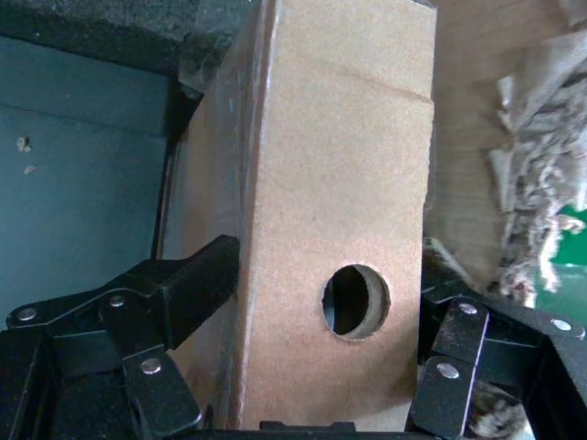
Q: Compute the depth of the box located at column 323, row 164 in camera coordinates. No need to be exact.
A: The depth is 117 mm.
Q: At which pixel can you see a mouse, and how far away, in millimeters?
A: No mouse in view, so I can't say.
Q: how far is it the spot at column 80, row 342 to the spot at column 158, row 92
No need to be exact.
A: Best guess: 216 mm.
